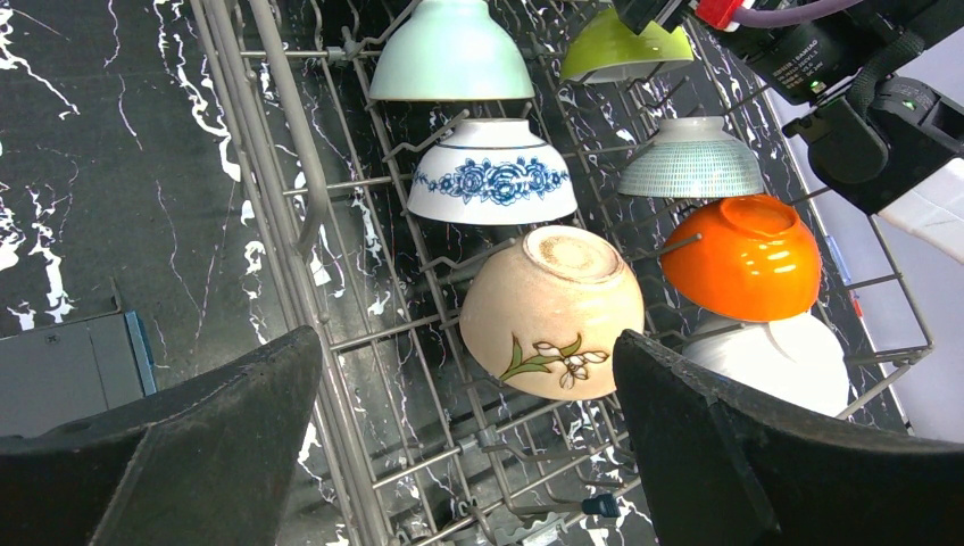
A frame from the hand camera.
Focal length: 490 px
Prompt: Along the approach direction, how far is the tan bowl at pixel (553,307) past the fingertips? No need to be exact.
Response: 7 cm

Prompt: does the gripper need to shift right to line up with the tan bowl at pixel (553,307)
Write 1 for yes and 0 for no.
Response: 1

